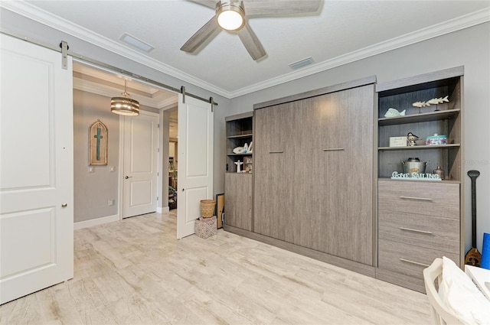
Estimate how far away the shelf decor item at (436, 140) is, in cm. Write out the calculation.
Edge pixels: (425, 139), (447, 139)
Physical size ~ 21.6 cm
Size in the image = 447 - 425 = 22 px
Focal length ~ 190 px
Distance from the camera = focal length * physical size / size in the image = 190 * 21.6 / 22 = 186.5 cm
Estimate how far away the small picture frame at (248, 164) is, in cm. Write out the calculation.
Edge pixels: (248, 155), (248, 172)
Physical size ~ 33.5 cm
Size in the image = 172 - 155 = 17 px
Distance from the camera = focal length * physical size / size in the image = 190 * 33.5 / 17 = 374.4 cm
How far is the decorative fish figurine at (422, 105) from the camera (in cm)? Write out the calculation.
Edge pixels: (412, 105), (430, 104)
Physical size ~ 19.8 cm
Size in the image = sqrt((430 - 412)**2 + (105 - 104)**2) = 18 px
Distance from the camera = focal length * physical size / size in the image = 190 * 19.8 / 18 = 209.0 cm
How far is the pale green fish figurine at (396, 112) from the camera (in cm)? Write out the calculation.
Edge pixels: (384, 114), (405, 113)
Physical size ~ 24.1 cm
Size in the image = sqrt((405 - 384)**2 + (114 - 113)**2) = 21 px
Distance from the camera = focal length * physical size / size in the image = 190 * 24.1 / 21 = 218.0 cm
